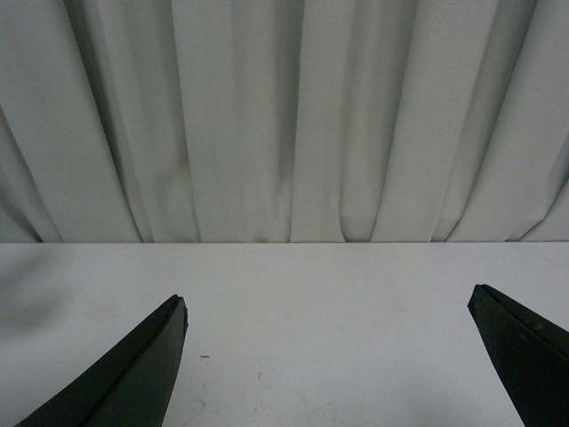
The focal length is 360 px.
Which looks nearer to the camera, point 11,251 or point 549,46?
point 549,46

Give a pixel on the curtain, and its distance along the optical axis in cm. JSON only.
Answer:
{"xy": [284, 116], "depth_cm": 44.1}

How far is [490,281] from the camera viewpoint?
49.4 cm

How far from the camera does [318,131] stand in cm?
43.1

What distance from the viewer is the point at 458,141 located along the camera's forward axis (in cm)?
44.5

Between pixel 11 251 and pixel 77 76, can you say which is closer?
pixel 77 76

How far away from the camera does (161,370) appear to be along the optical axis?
0.288 ft

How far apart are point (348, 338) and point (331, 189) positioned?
0.643 feet

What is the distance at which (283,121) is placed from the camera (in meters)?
0.44

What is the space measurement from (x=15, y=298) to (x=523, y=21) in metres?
0.70

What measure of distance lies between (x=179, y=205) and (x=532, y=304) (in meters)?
0.50

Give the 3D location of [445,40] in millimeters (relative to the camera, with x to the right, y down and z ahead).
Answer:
(168, -185, 366)

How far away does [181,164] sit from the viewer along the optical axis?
0.48 m

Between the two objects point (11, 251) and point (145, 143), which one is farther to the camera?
point (11, 251)

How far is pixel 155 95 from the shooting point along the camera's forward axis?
0.43 m

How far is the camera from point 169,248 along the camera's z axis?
56.1 cm

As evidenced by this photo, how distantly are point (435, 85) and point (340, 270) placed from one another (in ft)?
0.89

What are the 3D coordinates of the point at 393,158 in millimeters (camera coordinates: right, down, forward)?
(139, -76, 454)
